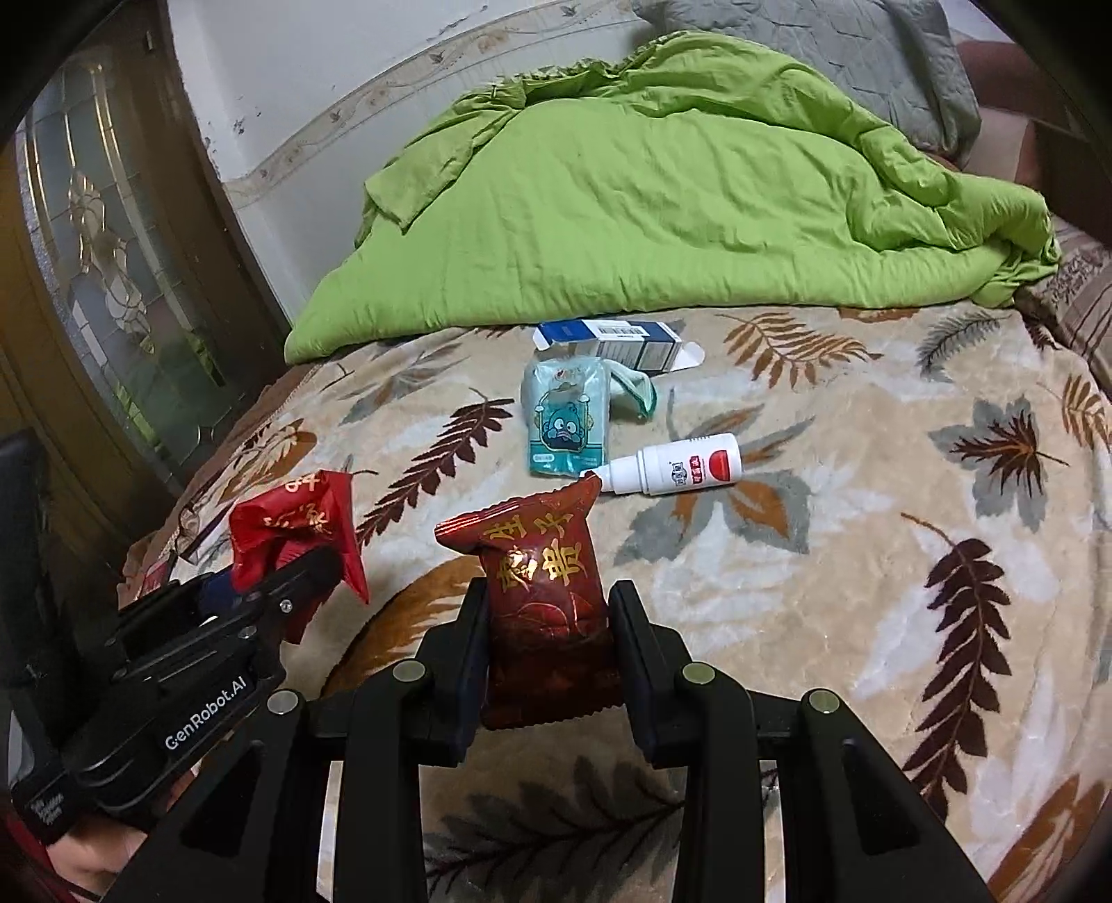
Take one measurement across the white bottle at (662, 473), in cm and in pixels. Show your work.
True size ~ 2.9 cm
Edges: (658, 444), (665, 494)
Size in the image = sqrt((665 - 658)**2 + (494 - 444)**2) = 50 px
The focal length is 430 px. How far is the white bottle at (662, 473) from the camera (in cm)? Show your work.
Distance from the camera = focal length * true size / size in the image = 430 * 2.9 / 50 = 24.9 cm
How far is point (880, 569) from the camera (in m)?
0.163
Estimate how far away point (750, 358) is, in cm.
33.0
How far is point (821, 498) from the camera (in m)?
0.207
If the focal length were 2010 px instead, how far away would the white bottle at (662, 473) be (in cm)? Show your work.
Distance from the camera = focal length * true size / size in the image = 2010 * 2.9 / 50 = 116.6 cm
